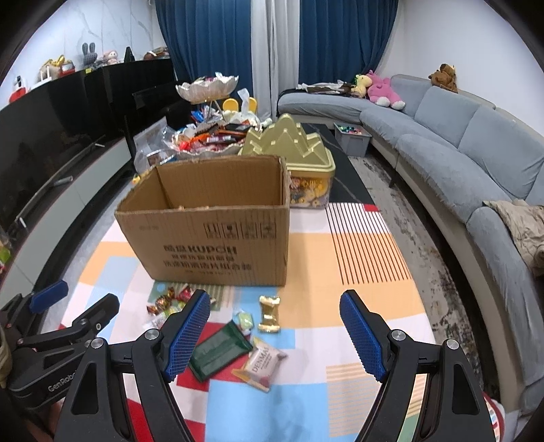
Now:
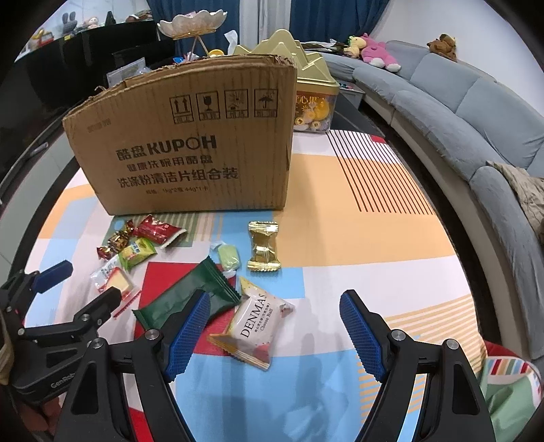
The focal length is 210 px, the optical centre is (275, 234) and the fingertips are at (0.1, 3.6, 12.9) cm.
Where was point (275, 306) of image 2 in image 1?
[274, 354]
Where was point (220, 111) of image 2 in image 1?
[238, 234]
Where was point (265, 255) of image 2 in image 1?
[270, 321]
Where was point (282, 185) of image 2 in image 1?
[282, 273]
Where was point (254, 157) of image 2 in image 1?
[262, 259]
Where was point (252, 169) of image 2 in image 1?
[261, 265]
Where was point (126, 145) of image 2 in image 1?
[171, 243]
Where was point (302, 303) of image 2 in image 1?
[293, 352]
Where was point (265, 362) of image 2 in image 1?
[266, 387]
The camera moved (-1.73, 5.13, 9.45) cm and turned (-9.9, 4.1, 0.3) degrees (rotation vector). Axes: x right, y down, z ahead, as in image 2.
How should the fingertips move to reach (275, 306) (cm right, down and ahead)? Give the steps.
Match in image 1: (274, 354)
Lens distortion: significant, but it mostly cancels in the depth
Corrected for the turn = (274, 354) rotated by (9.9, -4.1, -0.3) degrees = (260, 310)
Disparity in x = 260 - 275 = -15 px
Pixels from centre = 260 - 275 = -15 px
Depth = (focal length * move right - pixels from centre * move ahead) / disparity = (210 * (-1.73) - (-15) * 9.45) / (-15) = (-363.3 - (-141.75)) / (-15) = -221.55 / (-15) = 14.8 cm
Right of the camera ≈ 0.0 cm
Down from the camera ≈ 5.2 cm
From the fingertips = (right, down, depth) - fingertips = (0.0, 5.2, 14.8) - (0.1, 3.6, 12.9) = (-0.1, 1.6, 1.9) cm
Between the fingers? no
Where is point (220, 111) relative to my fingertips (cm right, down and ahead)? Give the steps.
Match in image 1: (238, 234)
Lens distortion: too large to triangulate
Depth ≈ 13.2 cm
Right of the camera ≈ -4.1 cm
Down from the camera ≈ -9.1 cm
From the fingertips = (right, down, depth) - fingertips = (-4.1, -9.1, 13.2) - (0.1, 3.6, 12.9) = (-4.2, -12.7, 0.3) cm
Between the fingers? no
